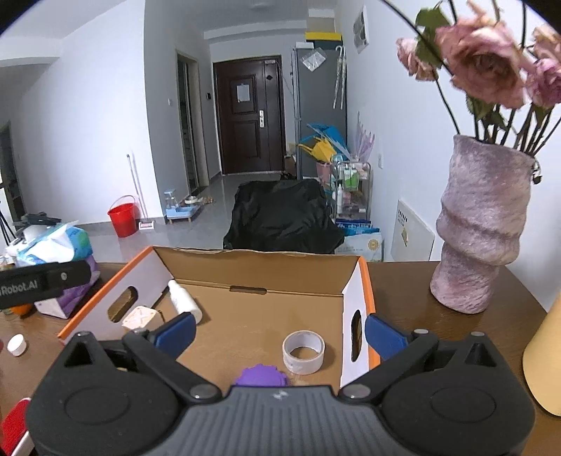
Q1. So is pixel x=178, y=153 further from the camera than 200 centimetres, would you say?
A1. Yes.

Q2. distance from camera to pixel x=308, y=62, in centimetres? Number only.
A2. 221

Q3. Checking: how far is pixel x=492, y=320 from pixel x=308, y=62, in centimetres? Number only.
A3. 285

